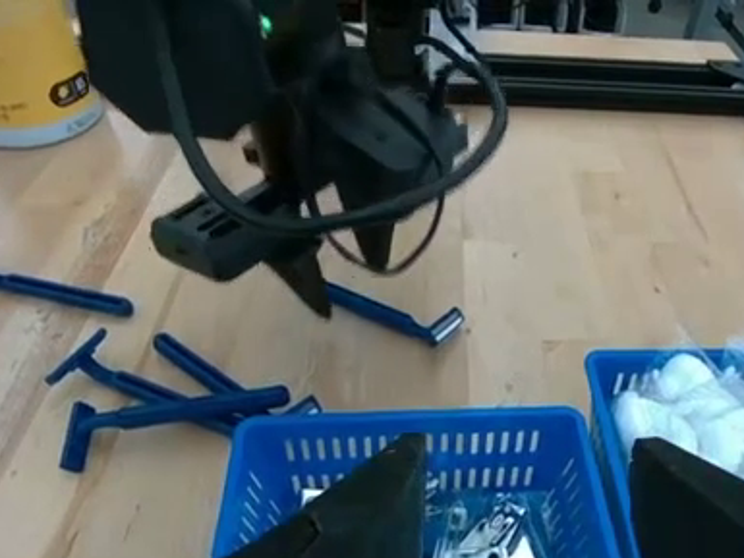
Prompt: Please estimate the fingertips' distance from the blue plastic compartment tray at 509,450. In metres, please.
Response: 0.186

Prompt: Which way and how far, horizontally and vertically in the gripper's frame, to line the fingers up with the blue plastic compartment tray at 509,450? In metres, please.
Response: right 0.011, down 0.091

